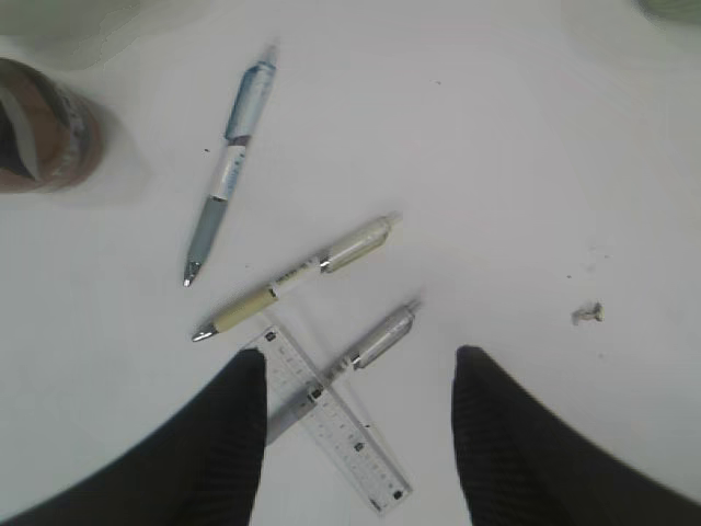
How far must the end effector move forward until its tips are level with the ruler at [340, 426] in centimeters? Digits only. 18.5
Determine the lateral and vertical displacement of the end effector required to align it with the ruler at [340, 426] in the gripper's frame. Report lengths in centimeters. left by 1.1, down by 16.4
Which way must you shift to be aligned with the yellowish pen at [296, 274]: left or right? left
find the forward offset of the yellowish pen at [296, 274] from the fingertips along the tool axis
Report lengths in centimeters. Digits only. 20.0
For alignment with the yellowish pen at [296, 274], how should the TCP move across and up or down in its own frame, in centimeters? left by 3.7, down by 6.2
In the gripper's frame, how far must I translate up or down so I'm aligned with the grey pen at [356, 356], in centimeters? down by 11.6
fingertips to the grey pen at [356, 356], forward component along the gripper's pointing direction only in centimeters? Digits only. 19.3
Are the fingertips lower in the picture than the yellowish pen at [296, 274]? yes
